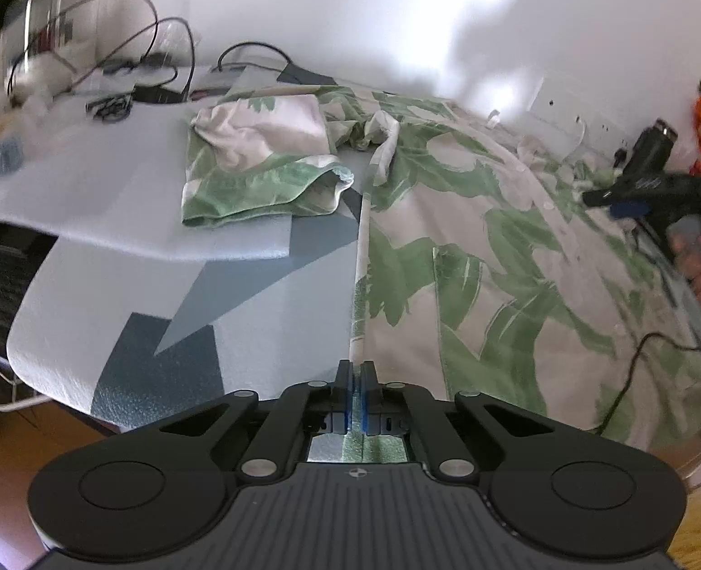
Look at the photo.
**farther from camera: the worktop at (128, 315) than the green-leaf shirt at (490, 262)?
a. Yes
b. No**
b

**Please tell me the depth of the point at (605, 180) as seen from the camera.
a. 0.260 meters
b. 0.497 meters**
b

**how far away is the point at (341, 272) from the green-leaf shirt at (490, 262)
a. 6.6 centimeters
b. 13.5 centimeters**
b

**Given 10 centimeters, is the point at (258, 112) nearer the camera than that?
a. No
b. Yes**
a

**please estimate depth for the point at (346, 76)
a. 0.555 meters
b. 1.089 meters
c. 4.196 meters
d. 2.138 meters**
a

